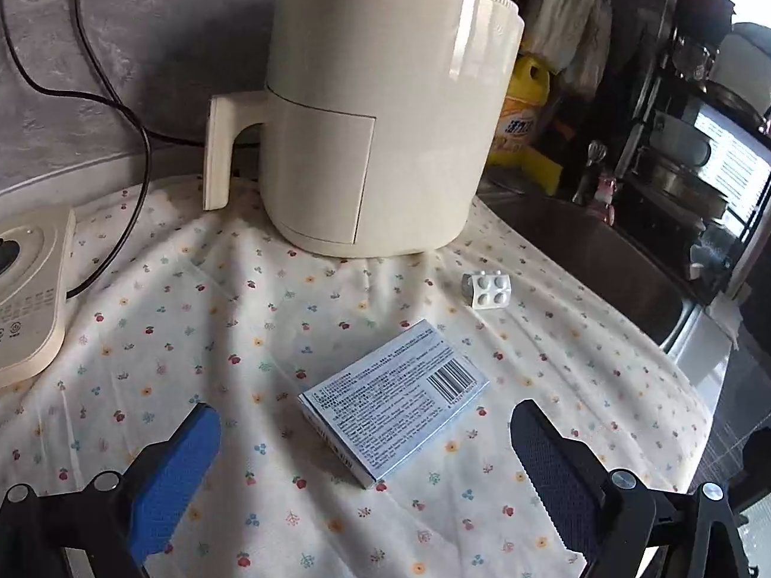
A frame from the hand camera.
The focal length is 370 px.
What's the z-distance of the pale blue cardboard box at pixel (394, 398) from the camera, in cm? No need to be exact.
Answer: ~20 cm.
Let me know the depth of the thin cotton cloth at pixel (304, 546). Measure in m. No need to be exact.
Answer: ~0.15 m.
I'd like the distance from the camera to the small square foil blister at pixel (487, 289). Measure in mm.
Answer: ~307 mm.
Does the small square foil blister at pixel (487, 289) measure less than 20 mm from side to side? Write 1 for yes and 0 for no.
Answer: 0
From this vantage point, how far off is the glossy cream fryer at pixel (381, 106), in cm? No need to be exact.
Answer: ~23 cm.
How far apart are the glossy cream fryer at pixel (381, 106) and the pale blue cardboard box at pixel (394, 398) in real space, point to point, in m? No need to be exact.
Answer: ~0.19 m.
